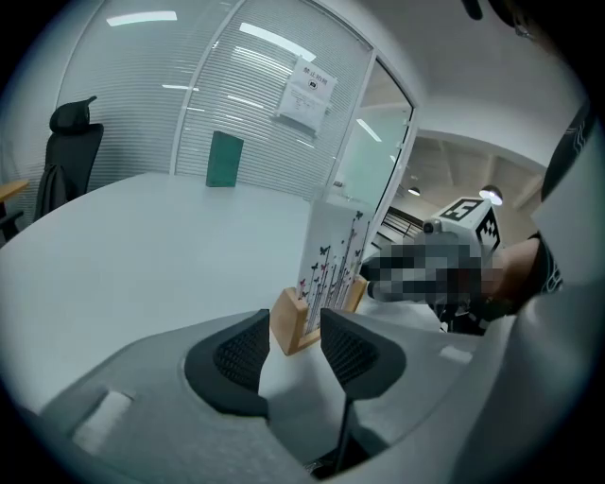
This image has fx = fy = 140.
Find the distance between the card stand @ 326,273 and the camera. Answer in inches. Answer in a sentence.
From where the picture was taken, the card stand @ 326,273 is about 5.0 in away.

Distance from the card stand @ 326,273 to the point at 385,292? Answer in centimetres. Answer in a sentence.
Going straight from the point at 385,292 to the card stand @ 326,273 covers 7.0 cm.

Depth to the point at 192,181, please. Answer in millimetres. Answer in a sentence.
From where the picture was taken, the point at 192,181 is about 581 mm away.

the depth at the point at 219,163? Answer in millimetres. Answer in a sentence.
Relative to the camera, the point at 219,163 sits at a depth of 561 mm.

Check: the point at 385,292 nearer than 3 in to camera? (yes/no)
No

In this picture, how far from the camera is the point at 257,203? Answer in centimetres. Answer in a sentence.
The depth of the point at 257,203 is 54.3 cm.

